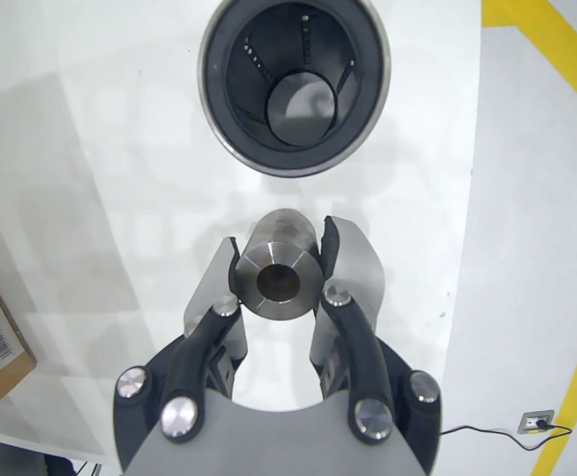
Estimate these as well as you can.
**Question:** How far away from the viewer does the counter at pixel (102, 143) sit?
**Answer:** about 14.5 centimeters

**Question:** How far away from the viewer does the spot at (298, 289) sit?
**Answer:** about 10.3 centimeters

**Question:** How far away from the viewer does the spot at (280, 236) sit?
**Answer:** about 10.4 centimeters

**Question:** How far away from the viewer does the spot at (75, 28) sit?
**Answer:** about 12.3 centimeters

**Question:** How far away from the viewer does the spot at (493, 221) sit?
**Answer:** about 70.3 centimeters

**Question:** How far away from the viewer does the spot at (208, 277) sit?
**Answer:** about 10.2 centimeters

**Question:** Figure out whether the spot at (297, 65) or the spot at (552, 197) is nearer the camera.
**Answer:** the spot at (297, 65)

